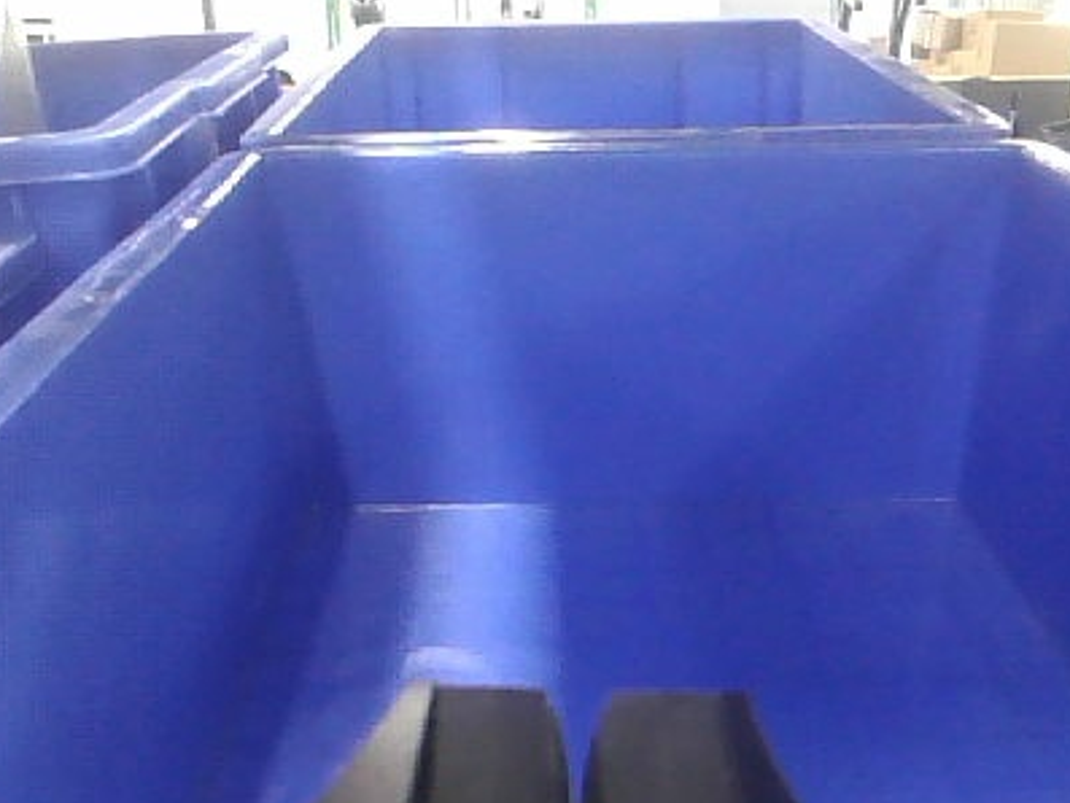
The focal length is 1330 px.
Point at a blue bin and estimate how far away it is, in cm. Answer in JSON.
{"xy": [704, 76], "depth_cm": 98.5}
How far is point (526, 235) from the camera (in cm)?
57.0
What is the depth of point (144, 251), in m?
0.413
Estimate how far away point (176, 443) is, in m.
0.411
